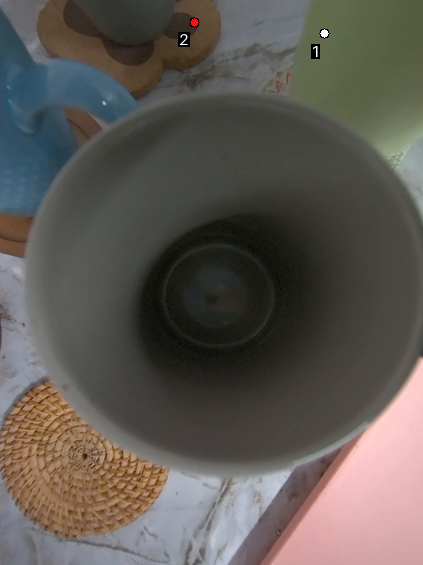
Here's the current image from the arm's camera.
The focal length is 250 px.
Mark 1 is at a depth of 4.1 in.
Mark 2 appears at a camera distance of 7.3 in.
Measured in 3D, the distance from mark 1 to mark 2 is 5.1 in.
